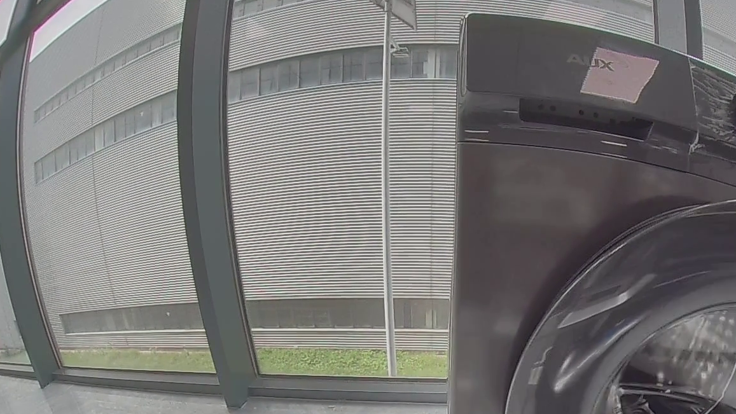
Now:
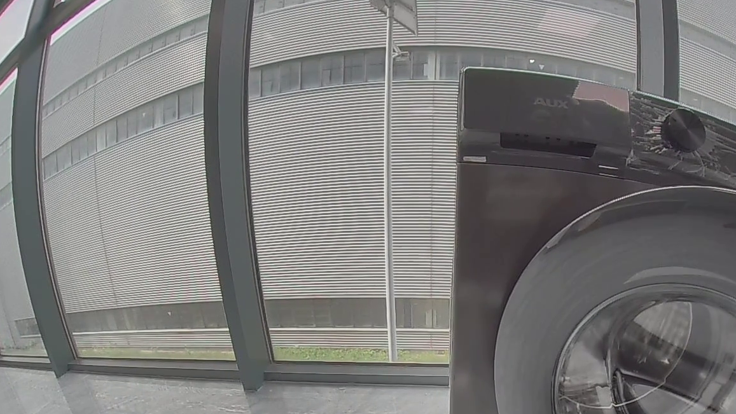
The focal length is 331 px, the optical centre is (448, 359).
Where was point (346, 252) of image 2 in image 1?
[335, 257]
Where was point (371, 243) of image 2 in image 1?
[368, 243]
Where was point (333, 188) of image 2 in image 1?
[320, 186]
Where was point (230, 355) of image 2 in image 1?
[213, 367]
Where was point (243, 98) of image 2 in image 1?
[222, 95]
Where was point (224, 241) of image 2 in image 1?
[201, 246]
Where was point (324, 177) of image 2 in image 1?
[310, 173]
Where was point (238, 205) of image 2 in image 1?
[217, 206]
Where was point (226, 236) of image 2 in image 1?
[203, 240]
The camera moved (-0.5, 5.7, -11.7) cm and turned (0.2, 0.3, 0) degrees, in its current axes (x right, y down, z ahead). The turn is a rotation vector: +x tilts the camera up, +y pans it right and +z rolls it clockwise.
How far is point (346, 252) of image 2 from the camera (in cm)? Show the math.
Match in image 1: (335, 257)
Lens distortion: small
With the camera's turn undone = (335, 257) rotated by (-0.2, -0.3, 0) degrees = (333, 258)
Parallax in x = 333 - 346 = -13 px
Pixels from centre = 333 - 448 = -115 px
Depth = (focal length * move right - pixels from centre * move ahead) / parallax = (331 * (-0.5) - (-115) * (-11.7)) / (-13) = (-165.5 - 1345.5) / (-13) = -1511 / (-13) = 116.2 cm
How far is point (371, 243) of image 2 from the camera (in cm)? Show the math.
Match in image 1: (368, 243)
Lens distortion: small
With the camera's turn undone = (368, 243) rotated by (-0.2, -0.3, 0) degrees = (366, 244)
Parallax in x = 366 - 371 = -5 px, too small to triangulate
Estimated depth ≈ 114.2 cm
